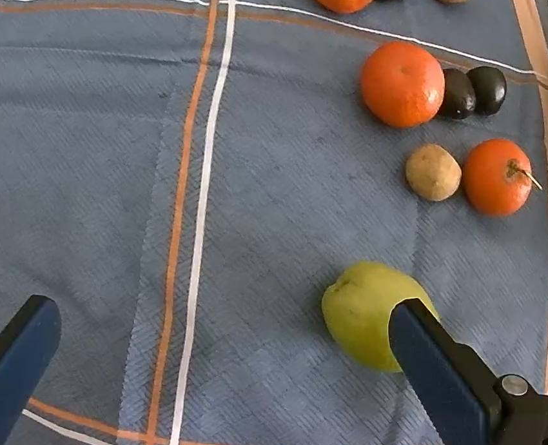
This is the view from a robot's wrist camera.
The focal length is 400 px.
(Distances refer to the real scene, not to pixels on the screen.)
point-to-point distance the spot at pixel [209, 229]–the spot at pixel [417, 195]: 0.124 m
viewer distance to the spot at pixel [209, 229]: 0.210 m
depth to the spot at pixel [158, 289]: 0.200 m
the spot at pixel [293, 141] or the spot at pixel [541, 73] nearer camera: the spot at pixel [293, 141]
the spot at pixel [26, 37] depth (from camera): 0.215 m
